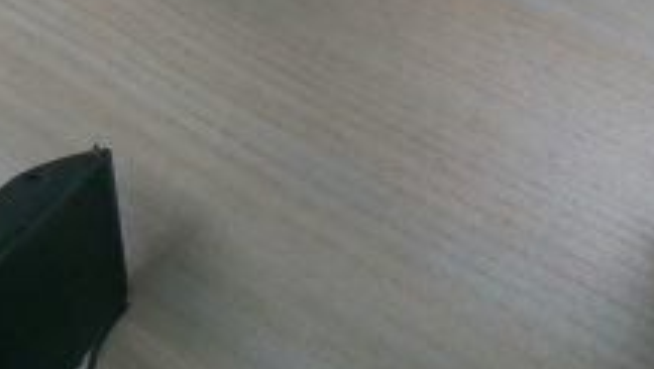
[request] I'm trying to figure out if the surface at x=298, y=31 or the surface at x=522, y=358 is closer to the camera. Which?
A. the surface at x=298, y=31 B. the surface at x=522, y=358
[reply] B
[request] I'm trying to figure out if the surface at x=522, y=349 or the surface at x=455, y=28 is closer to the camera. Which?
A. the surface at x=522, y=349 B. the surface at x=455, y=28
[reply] A
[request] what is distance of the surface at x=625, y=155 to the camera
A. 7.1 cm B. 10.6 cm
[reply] B
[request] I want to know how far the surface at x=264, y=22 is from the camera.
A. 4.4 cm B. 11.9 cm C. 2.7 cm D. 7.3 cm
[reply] B
